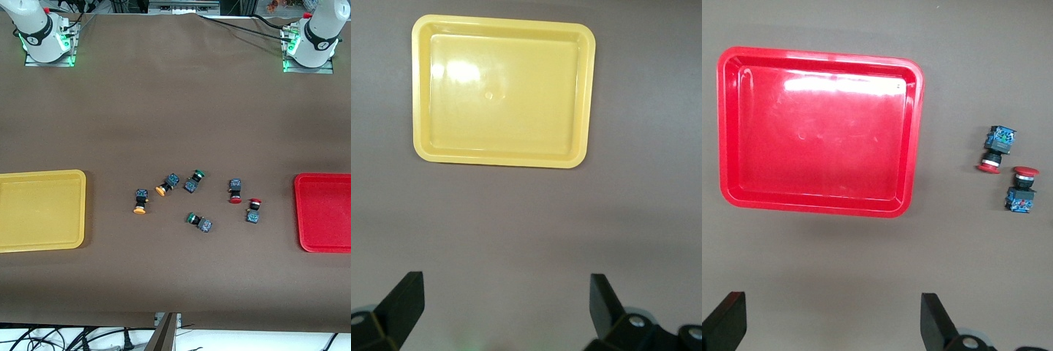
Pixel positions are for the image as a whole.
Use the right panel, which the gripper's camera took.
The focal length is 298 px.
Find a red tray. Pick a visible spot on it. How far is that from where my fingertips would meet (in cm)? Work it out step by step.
Where the fingertips would meet: pixel (834, 299), depth ~ 16.4 cm
Red tray: pixel (819, 130), depth ~ 51.7 cm
Forward = object depth - fingertip depth = 51.7 - 16.4 = 35.3 cm
Right of the fingertips ~ -4.8 cm
Down from the fingertips ~ -16.1 cm
Straight-line distance = sqrt(forward**2 + right**2 + down**2) = sqrt(35.3**2 + (-4.8)**2 + (-16.1)**2) = 39.1 cm
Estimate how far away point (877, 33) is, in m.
0.48
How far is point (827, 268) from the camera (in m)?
0.58
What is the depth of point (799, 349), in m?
0.62
